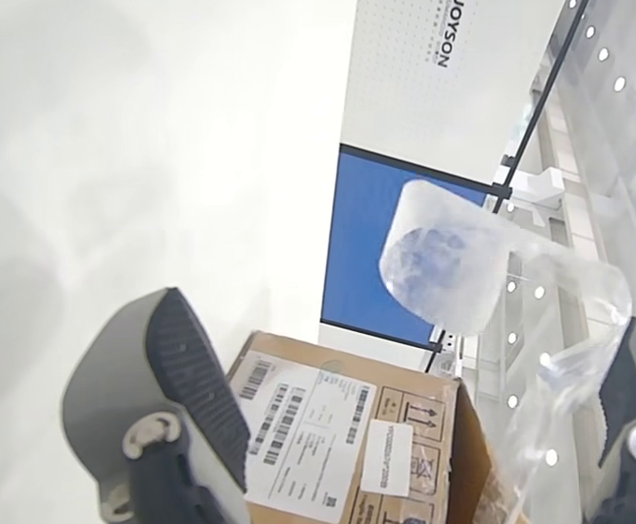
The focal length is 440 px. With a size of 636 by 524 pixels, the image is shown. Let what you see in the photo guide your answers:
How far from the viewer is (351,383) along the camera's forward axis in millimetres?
310

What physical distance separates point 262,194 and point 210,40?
4.35 inches

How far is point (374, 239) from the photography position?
113.25 inches

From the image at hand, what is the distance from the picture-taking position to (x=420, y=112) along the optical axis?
2.284 m

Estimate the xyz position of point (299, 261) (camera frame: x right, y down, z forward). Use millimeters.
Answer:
(-16, 0, 430)

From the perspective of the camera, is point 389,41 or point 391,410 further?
point 389,41

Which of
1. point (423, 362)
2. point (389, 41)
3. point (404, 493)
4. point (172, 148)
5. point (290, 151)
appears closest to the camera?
point (172, 148)

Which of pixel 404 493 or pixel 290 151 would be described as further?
pixel 290 151

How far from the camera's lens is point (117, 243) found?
0.558 ft

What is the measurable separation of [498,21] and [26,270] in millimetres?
2243

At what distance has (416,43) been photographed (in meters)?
2.094

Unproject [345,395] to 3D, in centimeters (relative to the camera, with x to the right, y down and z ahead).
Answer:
(1.9, 9.2, 30.1)

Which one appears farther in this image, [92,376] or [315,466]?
[315,466]

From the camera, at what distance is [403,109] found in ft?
7.564

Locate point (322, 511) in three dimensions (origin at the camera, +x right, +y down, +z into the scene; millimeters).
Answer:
(1, 141, 241)

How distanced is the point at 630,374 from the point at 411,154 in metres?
2.479

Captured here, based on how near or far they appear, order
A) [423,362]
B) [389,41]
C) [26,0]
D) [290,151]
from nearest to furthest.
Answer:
[26,0], [290,151], [389,41], [423,362]

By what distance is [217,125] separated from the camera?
0.216 metres

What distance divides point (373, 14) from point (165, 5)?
2.224 meters

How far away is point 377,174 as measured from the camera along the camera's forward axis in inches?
102.31

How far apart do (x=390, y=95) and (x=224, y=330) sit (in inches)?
88.06

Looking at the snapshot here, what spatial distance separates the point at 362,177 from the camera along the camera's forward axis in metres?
2.640

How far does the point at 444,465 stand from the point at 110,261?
222 millimetres
